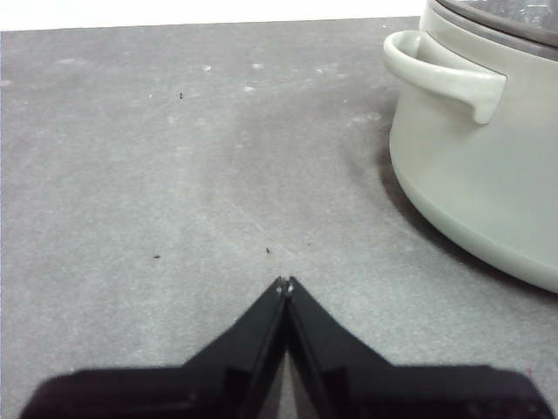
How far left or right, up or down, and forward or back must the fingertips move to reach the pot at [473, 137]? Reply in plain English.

About 98 mm right, 35 mm up and 92 mm forward.

